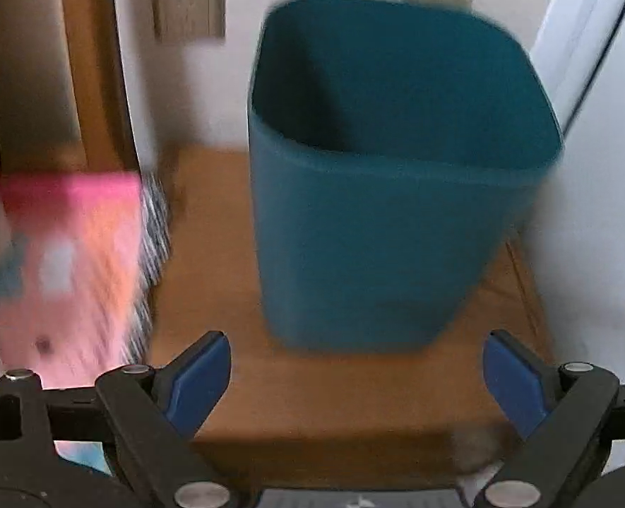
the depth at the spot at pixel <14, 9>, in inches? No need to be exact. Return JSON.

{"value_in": 18}

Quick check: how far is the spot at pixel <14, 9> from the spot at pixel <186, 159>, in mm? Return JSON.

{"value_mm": 294}

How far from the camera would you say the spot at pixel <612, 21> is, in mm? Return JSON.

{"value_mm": 472}

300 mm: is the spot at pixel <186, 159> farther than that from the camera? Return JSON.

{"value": true}

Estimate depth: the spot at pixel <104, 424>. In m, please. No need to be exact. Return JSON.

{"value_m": 0.09}

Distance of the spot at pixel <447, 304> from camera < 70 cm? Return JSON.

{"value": true}

